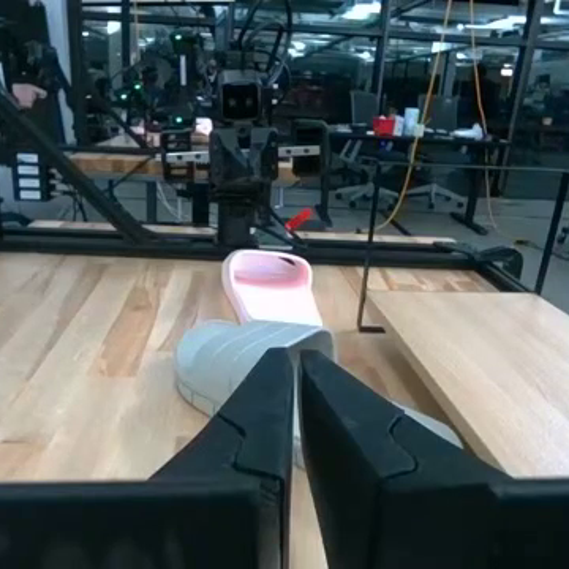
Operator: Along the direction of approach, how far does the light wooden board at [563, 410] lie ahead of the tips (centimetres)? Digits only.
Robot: 20.4
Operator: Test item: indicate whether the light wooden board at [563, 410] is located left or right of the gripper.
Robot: right
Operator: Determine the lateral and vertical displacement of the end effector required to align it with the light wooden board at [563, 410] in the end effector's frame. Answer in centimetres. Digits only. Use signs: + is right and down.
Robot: (20.1, 15.1)
